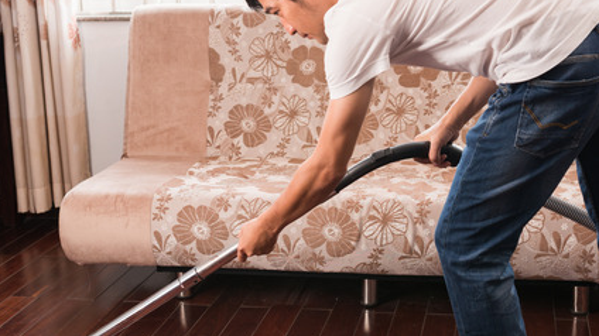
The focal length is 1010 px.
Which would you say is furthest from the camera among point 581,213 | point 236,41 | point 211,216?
point 236,41

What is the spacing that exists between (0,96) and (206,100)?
85cm

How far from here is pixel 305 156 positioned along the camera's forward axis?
3.19 m

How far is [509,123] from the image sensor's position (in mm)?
1732

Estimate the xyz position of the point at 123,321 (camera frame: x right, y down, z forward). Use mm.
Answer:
(-394, 345, 2292)

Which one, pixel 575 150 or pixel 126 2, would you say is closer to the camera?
pixel 575 150

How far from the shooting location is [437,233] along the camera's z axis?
187 cm

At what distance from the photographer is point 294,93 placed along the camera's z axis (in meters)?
3.21

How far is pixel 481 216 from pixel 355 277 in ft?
3.35

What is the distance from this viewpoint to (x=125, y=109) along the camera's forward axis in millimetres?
3551

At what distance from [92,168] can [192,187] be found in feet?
3.61

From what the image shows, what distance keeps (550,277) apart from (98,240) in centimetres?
123

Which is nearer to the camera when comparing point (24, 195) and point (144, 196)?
point (144, 196)

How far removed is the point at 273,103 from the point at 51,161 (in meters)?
0.92

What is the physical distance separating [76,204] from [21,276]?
490 mm

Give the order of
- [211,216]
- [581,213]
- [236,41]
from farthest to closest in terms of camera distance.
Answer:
[236,41] → [211,216] → [581,213]

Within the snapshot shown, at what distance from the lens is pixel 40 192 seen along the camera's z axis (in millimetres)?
3645

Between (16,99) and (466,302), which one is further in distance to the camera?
(16,99)

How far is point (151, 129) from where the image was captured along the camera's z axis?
330 cm

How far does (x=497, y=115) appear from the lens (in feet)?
5.75

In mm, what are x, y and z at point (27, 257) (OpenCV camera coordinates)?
(-892, 296, 3379)

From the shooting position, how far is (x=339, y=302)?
9.40 ft

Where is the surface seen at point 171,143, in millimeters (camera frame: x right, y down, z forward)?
(-409, -79, 3282)
